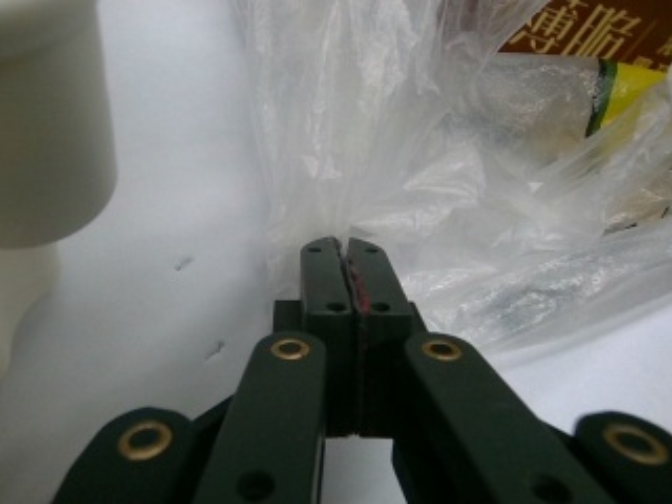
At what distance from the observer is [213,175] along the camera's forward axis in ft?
0.393

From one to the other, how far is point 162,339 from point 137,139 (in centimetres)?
5.6

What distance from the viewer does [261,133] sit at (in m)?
0.121

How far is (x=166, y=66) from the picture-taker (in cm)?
13.5

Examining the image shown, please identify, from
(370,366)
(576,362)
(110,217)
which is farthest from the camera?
(576,362)

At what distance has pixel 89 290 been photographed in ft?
0.308

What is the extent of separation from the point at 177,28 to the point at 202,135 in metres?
0.048

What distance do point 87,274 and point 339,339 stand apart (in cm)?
6.1

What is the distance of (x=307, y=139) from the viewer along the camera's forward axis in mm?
115

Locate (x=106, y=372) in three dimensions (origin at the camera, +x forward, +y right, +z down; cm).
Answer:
(8.7, -4.6, 2.4)

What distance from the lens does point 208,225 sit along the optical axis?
112 millimetres

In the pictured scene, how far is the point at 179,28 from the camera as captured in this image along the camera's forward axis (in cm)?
14.6

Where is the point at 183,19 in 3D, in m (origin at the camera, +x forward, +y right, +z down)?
(0.148, -0.051, -0.078)

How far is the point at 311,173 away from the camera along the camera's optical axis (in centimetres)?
11.0

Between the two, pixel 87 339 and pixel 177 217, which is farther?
pixel 177 217

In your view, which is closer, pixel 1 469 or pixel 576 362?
pixel 1 469

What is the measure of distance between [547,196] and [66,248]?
5.22 inches
